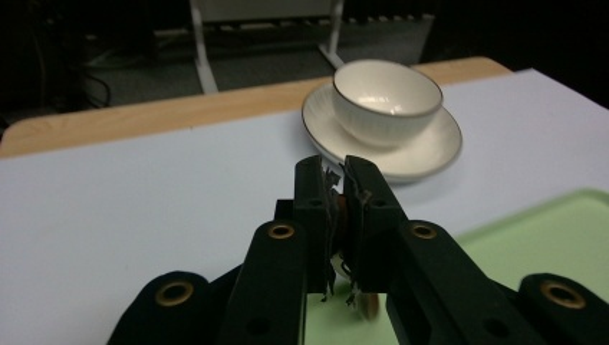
Q: Tell me the distance from the viewpoint to the spot at pixel <99, 65>.
1. 53.9 cm 2. 164.8 cm 3. 113.5 cm 4. 78.2 cm
A: 2
Q: Is the spot at pixel <387, 92> less than 80 cm from the camera?
1. Yes 2. No
A: 1
Q: How far away from the viewer does the spot at pixel <160, 76> sit?
1. 162.7 cm 2. 355.2 cm
A: 1
